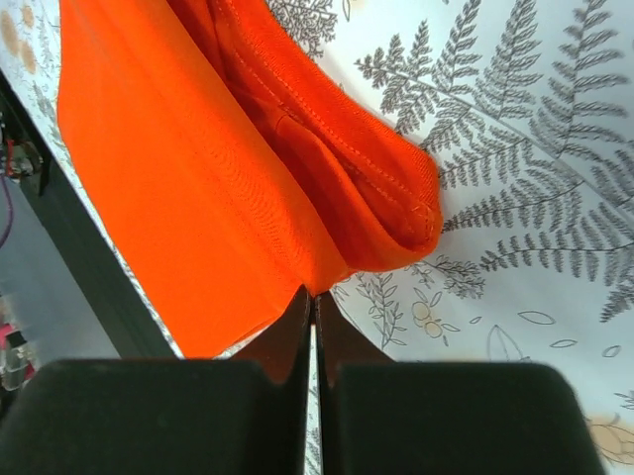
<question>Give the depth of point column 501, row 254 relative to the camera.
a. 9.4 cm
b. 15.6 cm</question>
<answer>b. 15.6 cm</answer>
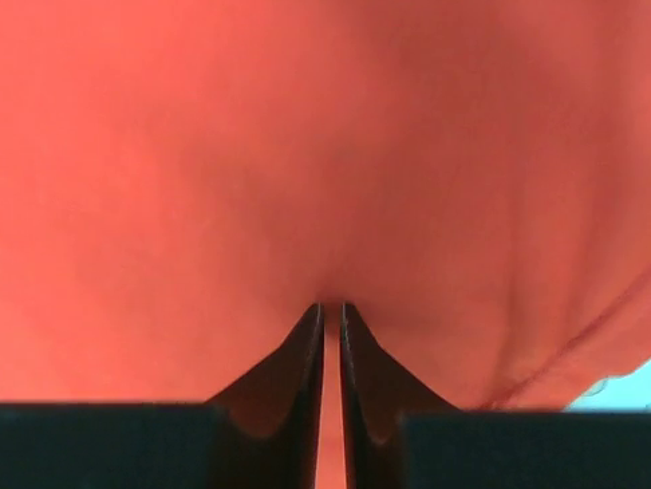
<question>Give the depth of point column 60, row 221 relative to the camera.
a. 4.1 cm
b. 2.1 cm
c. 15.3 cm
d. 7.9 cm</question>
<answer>c. 15.3 cm</answer>
